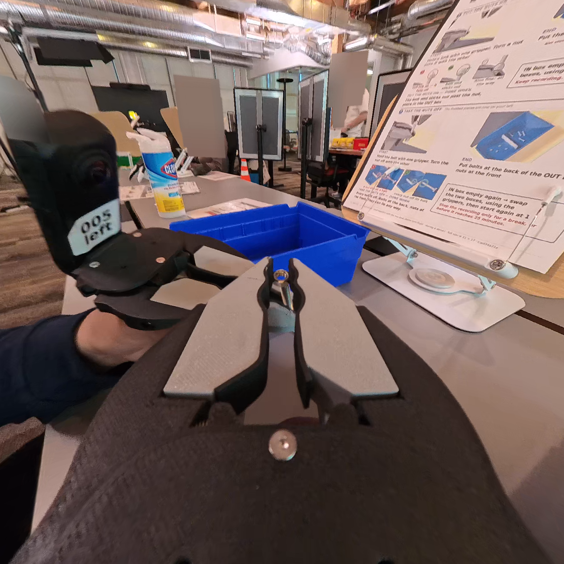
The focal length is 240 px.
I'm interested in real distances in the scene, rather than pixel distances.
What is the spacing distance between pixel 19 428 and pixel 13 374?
3.941ft

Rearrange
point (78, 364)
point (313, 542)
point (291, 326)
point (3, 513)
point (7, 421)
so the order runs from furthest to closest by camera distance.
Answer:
point (3, 513) → point (7, 421) → point (78, 364) → point (291, 326) → point (313, 542)

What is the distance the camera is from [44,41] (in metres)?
1.01

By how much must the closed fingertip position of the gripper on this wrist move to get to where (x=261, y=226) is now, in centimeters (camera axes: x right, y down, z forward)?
(-4.3, -10.5, 35.5)

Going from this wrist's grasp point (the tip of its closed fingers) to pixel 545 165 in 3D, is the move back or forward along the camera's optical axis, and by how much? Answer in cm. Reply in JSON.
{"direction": "forward", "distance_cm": 9.8}

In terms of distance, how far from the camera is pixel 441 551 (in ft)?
0.12

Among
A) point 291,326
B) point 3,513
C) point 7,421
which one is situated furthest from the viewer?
point 3,513

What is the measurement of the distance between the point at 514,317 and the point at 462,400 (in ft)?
0.67

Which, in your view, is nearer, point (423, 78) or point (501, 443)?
point (501, 443)

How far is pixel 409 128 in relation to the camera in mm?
367

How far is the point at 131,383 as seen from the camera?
2.58 inches

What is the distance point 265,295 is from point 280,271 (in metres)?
0.04

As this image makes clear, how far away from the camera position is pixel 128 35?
193.22 inches

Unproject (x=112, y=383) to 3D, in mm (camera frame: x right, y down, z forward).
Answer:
(-171, 102, 237)

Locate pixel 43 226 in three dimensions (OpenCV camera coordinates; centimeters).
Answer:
(-14.3, -3.3, 14.2)

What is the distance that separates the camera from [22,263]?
7.022ft

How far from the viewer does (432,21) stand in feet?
14.68

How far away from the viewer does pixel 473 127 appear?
0.30 meters

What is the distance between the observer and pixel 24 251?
7.717ft

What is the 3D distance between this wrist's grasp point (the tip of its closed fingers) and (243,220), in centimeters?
36.2

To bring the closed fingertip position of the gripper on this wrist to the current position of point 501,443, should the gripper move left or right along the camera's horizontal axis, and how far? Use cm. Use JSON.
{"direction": "right", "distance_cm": 20.1}

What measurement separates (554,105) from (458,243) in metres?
0.16

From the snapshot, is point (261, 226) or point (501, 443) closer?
point (501, 443)

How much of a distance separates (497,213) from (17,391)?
0.53 meters

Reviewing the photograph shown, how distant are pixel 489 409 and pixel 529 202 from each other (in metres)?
0.22

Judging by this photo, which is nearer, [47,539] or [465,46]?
[47,539]

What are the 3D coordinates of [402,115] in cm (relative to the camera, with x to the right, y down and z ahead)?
(19.3, -26.7, 37.9)
